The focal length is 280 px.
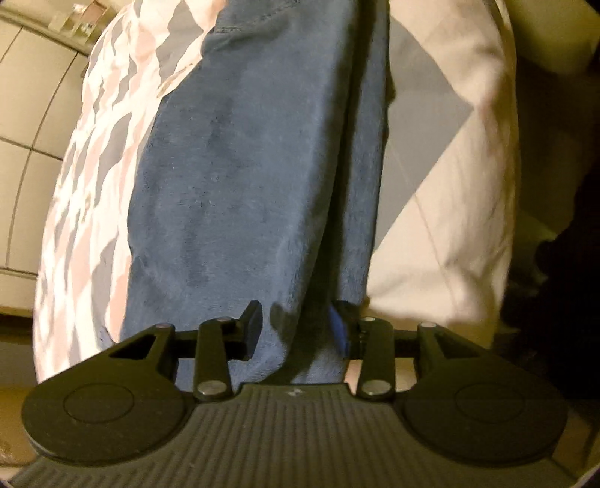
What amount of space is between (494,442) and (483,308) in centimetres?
10.4

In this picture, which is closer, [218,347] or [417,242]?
[218,347]

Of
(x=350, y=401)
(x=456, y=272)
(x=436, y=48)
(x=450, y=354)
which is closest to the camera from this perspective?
(x=350, y=401)

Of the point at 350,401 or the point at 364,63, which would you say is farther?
the point at 364,63

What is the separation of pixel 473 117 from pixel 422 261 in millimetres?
99

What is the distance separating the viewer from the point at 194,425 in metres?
0.046

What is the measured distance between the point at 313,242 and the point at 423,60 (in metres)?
0.156

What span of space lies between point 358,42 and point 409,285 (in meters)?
0.183

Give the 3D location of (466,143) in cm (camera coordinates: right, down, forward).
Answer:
(9.9, -5.7, 13.4)

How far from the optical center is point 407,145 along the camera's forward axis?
0.495ft

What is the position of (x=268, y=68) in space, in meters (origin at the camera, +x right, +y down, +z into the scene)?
(-0.023, -0.142, 0.196)

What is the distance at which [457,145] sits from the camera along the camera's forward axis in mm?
136

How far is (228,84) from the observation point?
204mm

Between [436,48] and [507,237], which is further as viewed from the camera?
[436,48]

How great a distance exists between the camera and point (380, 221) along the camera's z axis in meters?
0.150

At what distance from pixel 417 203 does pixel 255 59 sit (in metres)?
0.179

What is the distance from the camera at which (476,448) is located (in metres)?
0.035

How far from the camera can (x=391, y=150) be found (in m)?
0.156

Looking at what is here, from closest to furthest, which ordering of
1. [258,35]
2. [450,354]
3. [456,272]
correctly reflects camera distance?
[450,354], [456,272], [258,35]

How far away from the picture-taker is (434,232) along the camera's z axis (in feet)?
0.432

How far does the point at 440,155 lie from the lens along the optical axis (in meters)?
0.139

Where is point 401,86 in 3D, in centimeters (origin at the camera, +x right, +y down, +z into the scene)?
(7.2, -10.8, 16.2)

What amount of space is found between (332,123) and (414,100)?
0.059 meters
